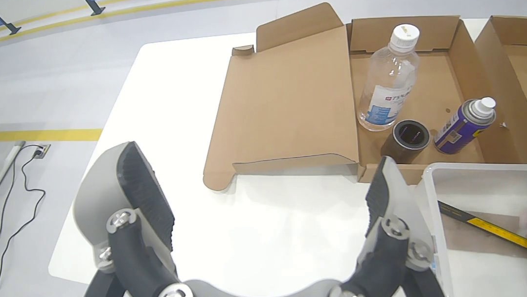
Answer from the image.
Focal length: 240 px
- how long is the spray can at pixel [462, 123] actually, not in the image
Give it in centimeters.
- 11.3 cm
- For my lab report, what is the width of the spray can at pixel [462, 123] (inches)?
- 1.8 in
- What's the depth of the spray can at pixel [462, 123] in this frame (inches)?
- 12.3 in
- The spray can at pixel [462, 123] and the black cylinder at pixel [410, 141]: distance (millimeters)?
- 69 mm
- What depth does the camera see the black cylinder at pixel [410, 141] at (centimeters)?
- 34.3 cm
